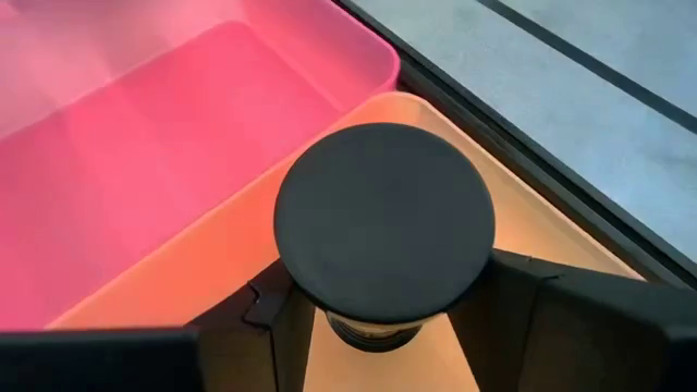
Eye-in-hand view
<question>From this photo, how wide is the black round cylinder located at <384, 218>, in cm?</question>
<answer>4.6 cm</answer>
<question>please estimate depth for the black round cylinder located at <384, 218>
Answer in cm.</question>
<answer>7.5 cm</answer>
